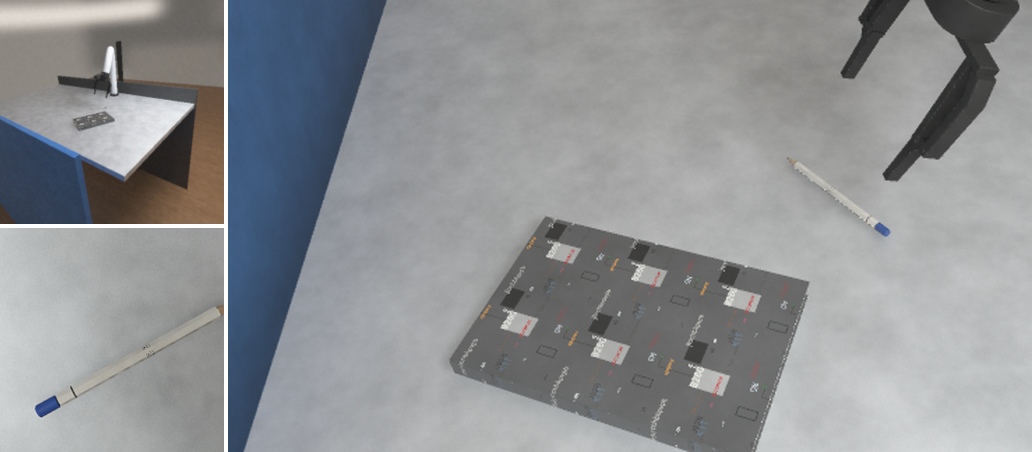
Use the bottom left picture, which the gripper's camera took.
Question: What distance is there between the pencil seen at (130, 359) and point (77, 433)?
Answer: 5.3 centimeters.

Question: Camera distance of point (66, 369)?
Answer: 25.2 centimeters.

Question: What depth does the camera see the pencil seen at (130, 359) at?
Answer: 24.9 centimeters.

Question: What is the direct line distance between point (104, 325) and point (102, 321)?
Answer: 0.3 centimeters.

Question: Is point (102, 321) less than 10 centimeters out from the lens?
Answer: Nope.

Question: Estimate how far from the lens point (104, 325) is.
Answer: 25.2 centimeters.

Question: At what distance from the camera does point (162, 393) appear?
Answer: 26.0 centimeters.

